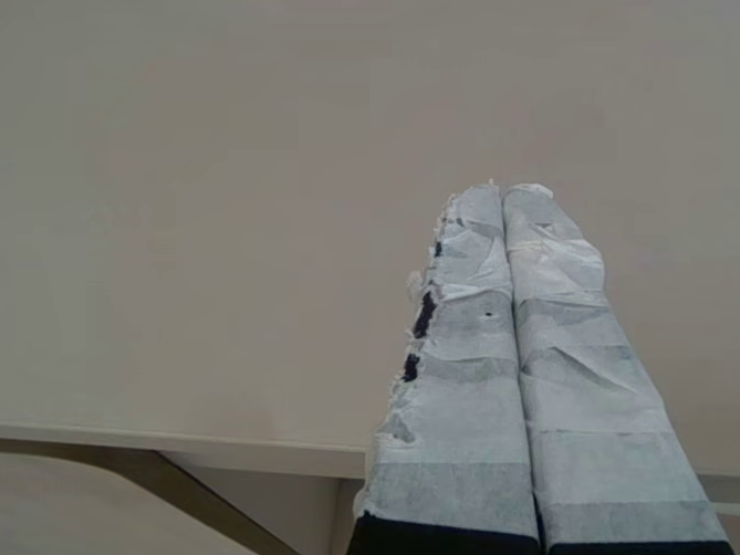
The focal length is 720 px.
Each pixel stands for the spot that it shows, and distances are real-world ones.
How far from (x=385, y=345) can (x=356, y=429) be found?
0.094 ft

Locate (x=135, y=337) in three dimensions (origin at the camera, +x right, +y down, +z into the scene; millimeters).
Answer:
(-78, 20, 251)

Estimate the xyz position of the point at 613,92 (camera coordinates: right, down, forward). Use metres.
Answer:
(0.098, -0.074, 0.277)

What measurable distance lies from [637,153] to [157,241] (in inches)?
7.11

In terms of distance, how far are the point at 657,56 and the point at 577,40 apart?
0.110ft

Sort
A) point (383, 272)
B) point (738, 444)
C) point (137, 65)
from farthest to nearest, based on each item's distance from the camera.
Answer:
1. point (137, 65)
2. point (383, 272)
3. point (738, 444)

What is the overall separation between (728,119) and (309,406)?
190mm

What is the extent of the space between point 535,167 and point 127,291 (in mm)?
153

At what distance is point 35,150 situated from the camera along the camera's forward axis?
0.977 ft

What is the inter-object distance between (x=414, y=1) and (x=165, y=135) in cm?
12.3

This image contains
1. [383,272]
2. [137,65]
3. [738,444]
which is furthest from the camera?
[137,65]

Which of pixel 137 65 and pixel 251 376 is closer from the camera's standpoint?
pixel 251 376

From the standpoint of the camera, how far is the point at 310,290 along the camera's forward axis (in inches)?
9.87

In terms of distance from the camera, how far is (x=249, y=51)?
0.312 m

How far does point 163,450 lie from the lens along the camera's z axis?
235mm

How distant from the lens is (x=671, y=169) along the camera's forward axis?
257mm

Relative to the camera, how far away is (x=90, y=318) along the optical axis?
0.257m

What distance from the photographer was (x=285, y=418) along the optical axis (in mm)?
230

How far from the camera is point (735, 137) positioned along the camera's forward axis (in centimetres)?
26.0

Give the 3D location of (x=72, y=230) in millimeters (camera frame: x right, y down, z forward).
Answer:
(-109, -18, 276)

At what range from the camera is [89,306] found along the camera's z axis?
25.9cm

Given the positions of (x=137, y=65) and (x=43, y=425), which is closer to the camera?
(x=43, y=425)
